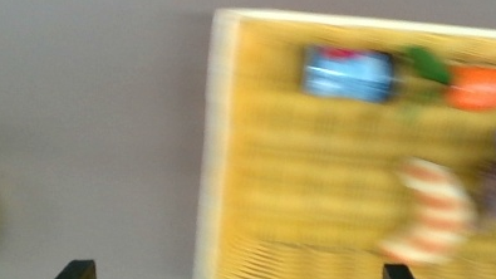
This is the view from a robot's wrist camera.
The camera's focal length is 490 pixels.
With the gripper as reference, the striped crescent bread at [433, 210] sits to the right.
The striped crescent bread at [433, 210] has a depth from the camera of 476 millimetres.
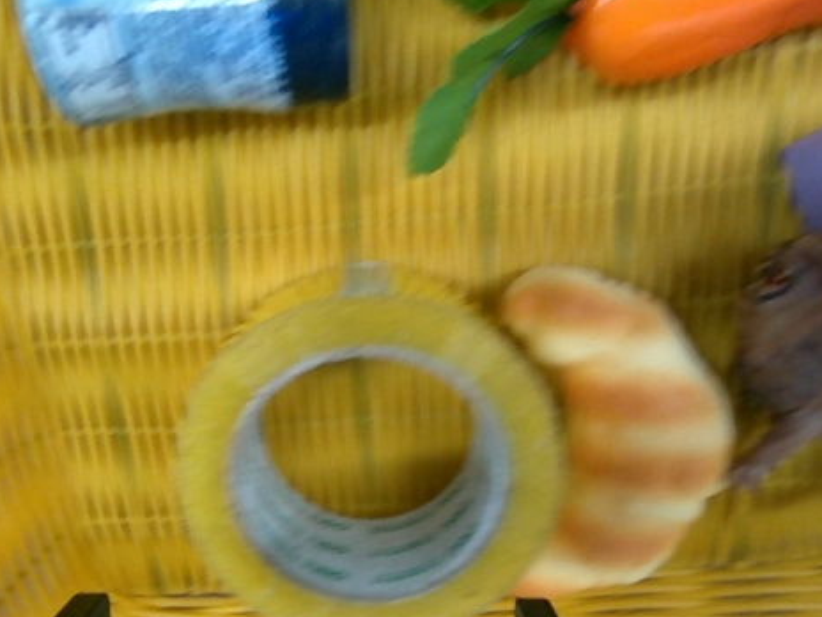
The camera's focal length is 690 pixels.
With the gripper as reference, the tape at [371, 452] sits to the right.
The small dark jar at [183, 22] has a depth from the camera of 167 millimetres.
